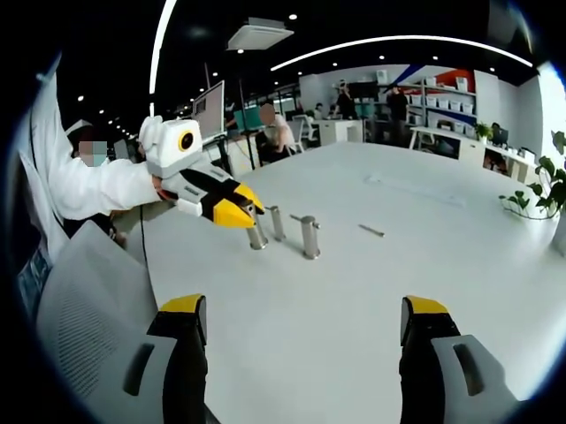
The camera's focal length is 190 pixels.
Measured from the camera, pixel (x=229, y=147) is eighty inches away.
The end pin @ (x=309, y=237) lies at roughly ten inches from the camera.
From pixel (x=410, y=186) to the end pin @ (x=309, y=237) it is fifteen inches.
